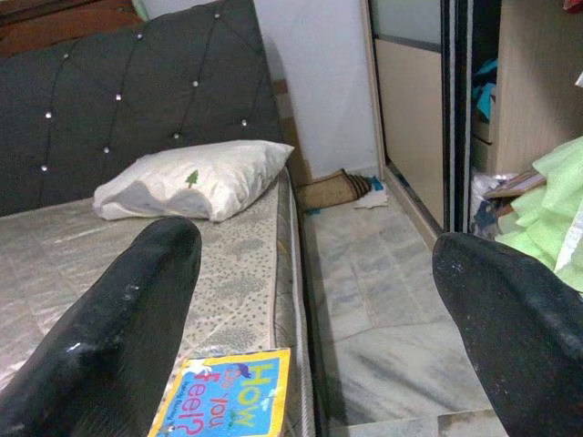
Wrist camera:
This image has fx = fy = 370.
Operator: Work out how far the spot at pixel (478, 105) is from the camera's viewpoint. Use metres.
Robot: 0.976 metres
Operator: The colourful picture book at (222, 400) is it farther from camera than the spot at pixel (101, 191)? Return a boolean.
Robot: false
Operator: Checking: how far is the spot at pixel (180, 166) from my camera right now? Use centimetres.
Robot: 109.9 centimetres
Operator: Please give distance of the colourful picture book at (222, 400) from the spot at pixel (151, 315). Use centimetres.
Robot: 52.3 centimetres
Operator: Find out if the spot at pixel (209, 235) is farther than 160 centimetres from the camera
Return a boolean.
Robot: false
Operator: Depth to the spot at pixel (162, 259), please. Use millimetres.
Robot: 77 millimetres
